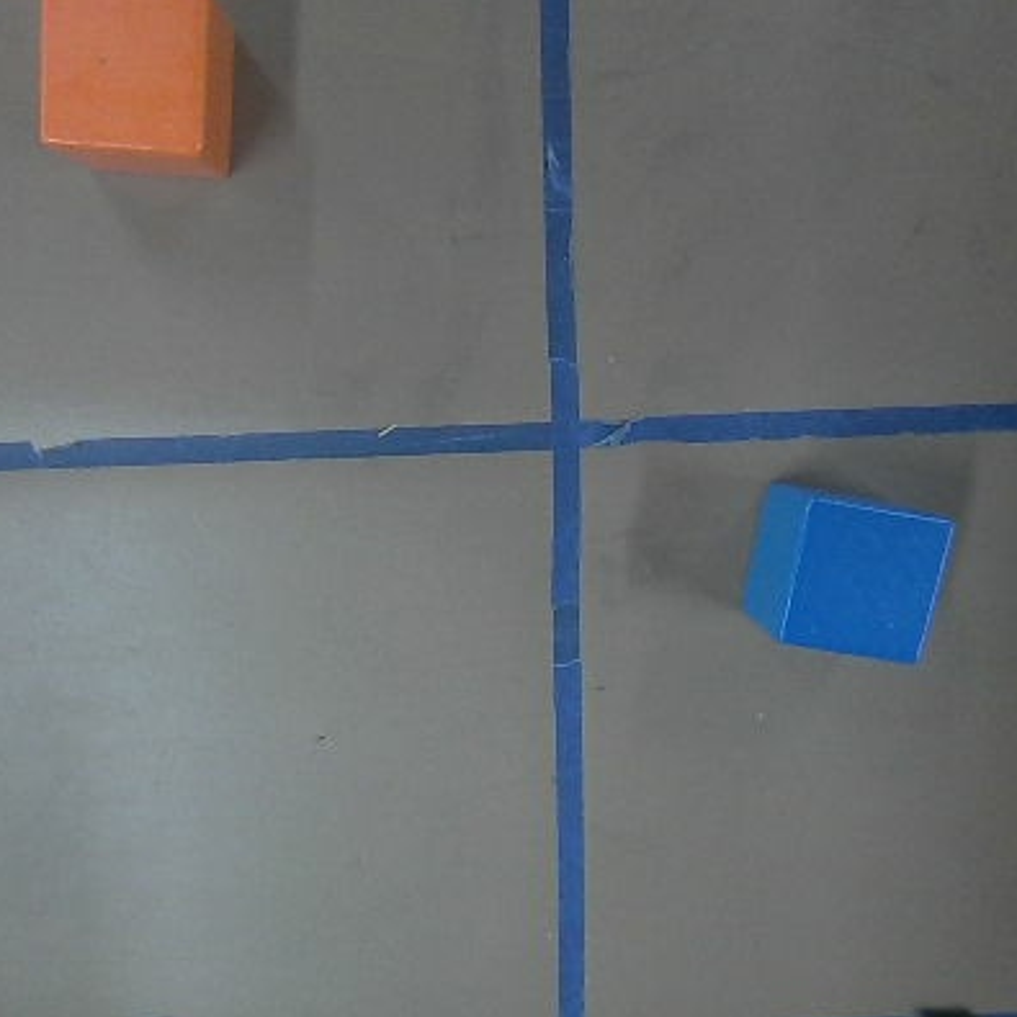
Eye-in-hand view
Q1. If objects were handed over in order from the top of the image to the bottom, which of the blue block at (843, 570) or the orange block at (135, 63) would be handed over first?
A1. The orange block.

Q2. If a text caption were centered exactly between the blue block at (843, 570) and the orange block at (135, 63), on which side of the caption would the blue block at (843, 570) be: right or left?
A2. Right.

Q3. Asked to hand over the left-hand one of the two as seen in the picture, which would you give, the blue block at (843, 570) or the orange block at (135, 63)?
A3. The orange block.

